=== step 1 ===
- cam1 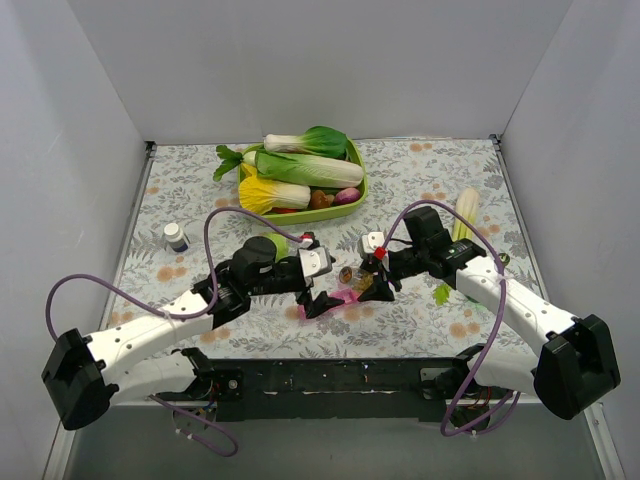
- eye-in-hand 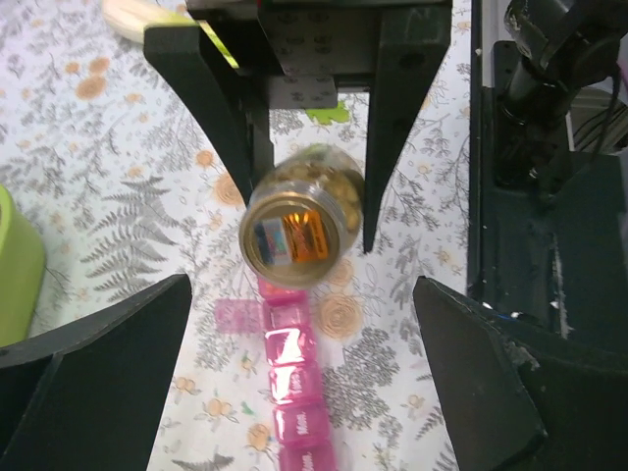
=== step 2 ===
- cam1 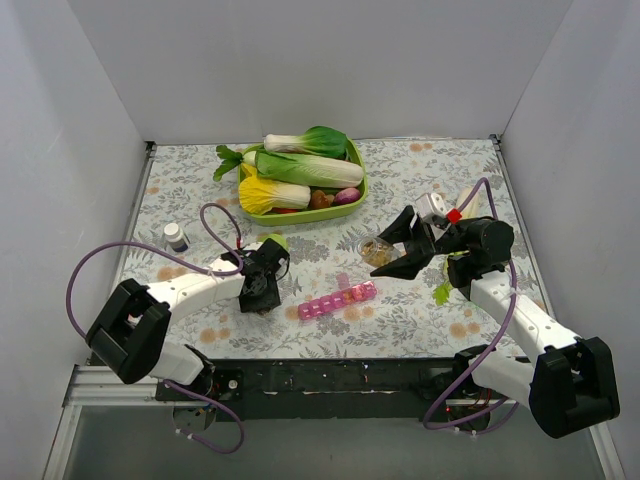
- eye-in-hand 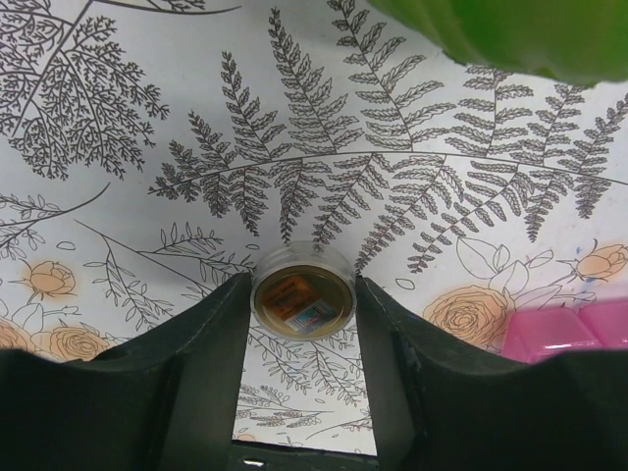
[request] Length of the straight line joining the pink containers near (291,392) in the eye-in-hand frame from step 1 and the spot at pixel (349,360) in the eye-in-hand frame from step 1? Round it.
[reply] Around 0.06 m
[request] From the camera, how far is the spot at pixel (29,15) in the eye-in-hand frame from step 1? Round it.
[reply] Around 0.58 m
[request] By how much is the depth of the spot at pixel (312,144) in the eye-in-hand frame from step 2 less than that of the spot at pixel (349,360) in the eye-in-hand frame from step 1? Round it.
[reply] 0.20 m
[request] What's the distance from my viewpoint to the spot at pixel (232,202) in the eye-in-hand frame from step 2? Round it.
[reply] Around 0.14 m
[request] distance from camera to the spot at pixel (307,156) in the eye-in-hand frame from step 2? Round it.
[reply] Around 0.13 m
